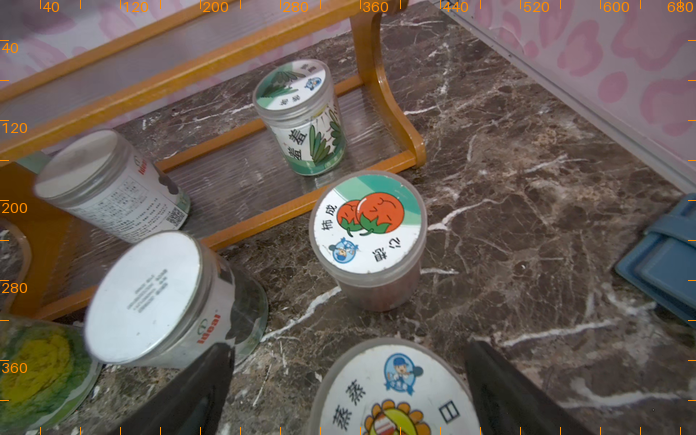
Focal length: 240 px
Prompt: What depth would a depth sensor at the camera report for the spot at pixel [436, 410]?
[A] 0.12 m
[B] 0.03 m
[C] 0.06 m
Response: A

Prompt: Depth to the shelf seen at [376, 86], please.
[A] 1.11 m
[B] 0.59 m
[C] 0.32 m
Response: C

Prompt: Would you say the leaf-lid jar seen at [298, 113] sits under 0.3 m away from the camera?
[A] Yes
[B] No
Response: A

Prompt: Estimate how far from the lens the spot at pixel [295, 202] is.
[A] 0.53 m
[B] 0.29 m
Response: B

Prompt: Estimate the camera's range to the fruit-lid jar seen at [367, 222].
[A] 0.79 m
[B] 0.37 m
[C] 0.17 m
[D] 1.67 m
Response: C

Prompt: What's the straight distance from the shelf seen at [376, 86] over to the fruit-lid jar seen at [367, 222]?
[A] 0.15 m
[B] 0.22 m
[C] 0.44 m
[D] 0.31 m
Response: B

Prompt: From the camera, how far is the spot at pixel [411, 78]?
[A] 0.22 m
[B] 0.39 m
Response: B

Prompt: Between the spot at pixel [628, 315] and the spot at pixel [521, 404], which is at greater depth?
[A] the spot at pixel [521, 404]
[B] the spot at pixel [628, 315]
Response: B

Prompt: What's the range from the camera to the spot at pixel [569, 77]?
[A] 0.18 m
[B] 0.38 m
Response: B

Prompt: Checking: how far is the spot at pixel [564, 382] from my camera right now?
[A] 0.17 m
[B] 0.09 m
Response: A

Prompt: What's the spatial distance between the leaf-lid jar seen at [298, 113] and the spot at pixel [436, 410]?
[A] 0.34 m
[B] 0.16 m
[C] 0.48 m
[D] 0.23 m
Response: D

